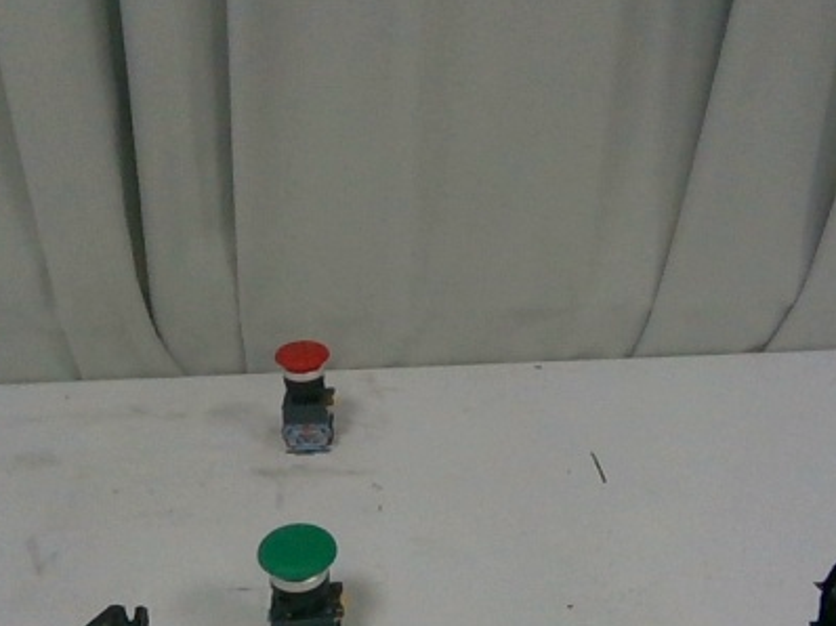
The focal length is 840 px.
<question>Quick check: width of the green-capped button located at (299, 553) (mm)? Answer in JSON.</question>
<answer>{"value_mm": 36}</answer>
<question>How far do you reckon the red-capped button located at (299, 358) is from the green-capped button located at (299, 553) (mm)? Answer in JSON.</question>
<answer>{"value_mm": 213}</answer>
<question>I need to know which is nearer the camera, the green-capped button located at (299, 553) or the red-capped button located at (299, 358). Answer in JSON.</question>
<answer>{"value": "green-capped button"}</answer>
